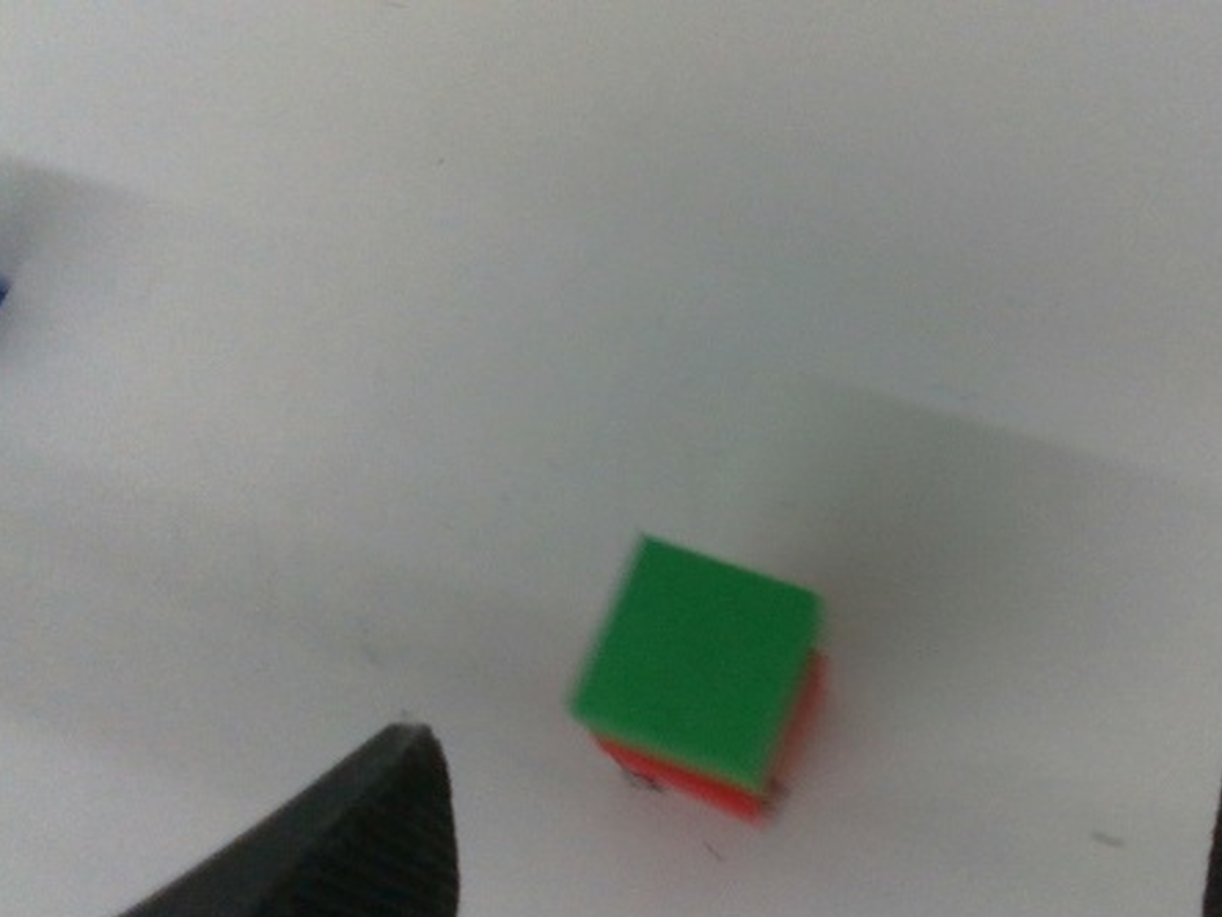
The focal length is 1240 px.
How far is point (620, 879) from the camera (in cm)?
38.8
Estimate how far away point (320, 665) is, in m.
0.413
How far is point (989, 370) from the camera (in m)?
0.432
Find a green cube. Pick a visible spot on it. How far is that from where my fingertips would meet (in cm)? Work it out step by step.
Where the fingertips would meet: at (832, 824), depth ≈ 11.9 cm
Green cube: at (694, 651), depth ≈ 30.0 cm
Ahead = object depth - fingertip depth = 30.0 - 11.9 = 18.1 cm
Right of the fingertips ≈ -2.3 cm
Down from the fingertips ≈ 0.7 cm
Total distance = √(ahead² + right² + down²) = √(18.1² + (-2.3)² + 0.7²) = 18.3 cm
